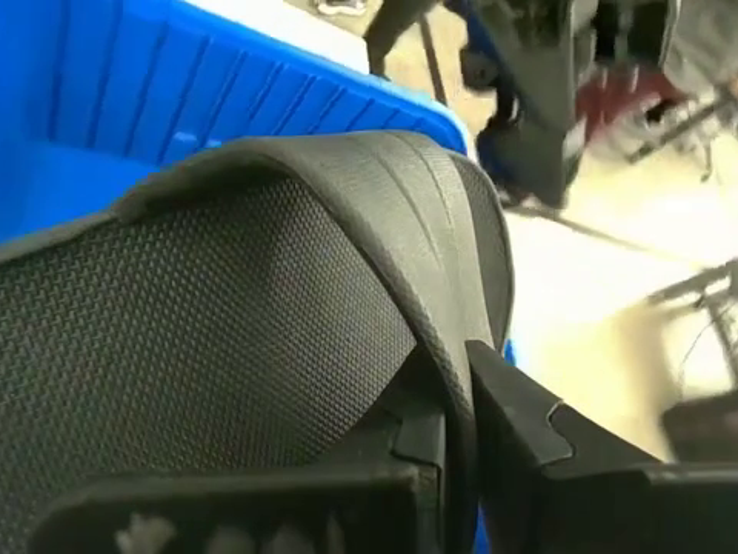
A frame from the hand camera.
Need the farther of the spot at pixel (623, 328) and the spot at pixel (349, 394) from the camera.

spot at pixel (623, 328)

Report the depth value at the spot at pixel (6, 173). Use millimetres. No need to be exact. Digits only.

468

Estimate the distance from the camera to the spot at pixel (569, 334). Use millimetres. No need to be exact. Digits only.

2309

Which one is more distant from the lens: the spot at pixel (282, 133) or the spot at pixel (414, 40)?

spot at pixel (414, 40)

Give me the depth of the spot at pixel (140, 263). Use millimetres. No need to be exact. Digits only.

105

